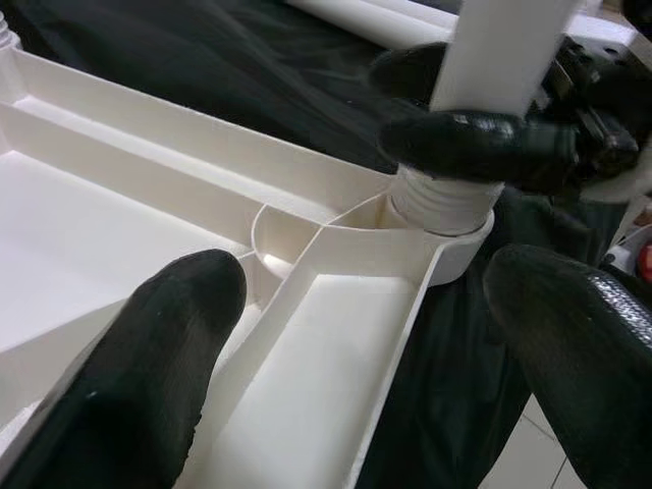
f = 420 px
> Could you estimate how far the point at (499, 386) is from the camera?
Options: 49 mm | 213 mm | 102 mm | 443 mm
213 mm
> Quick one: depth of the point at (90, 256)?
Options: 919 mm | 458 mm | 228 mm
228 mm
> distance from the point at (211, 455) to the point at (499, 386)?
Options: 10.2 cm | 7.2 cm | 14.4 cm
14.4 cm
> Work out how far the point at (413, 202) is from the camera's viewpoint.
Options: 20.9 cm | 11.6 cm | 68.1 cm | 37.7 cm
20.9 cm
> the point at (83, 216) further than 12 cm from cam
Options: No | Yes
Yes
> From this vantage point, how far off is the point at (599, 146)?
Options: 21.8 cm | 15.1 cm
15.1 cm
